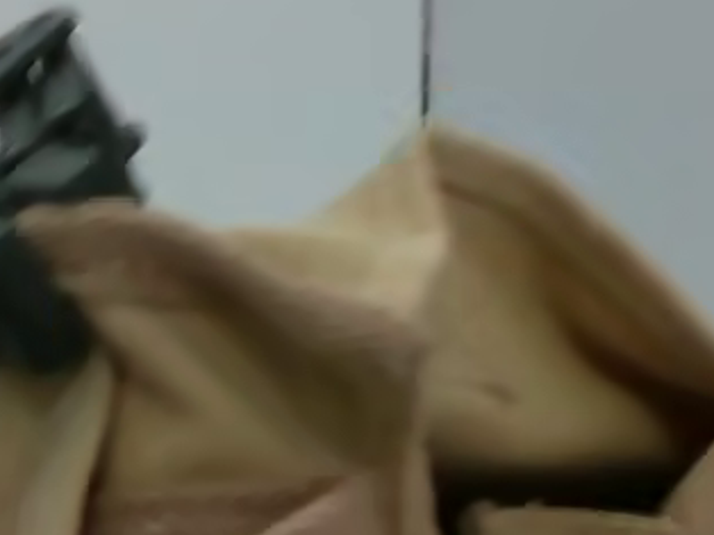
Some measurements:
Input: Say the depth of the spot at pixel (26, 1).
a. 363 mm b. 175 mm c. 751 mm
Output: c
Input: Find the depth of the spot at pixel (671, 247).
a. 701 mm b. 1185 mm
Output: a
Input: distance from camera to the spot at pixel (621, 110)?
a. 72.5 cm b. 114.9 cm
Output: a
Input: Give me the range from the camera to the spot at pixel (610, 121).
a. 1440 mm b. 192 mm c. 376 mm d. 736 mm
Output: d
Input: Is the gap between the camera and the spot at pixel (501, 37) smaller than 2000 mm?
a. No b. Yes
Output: b
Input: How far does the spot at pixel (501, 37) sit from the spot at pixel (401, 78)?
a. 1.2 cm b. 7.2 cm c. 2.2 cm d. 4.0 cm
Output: b
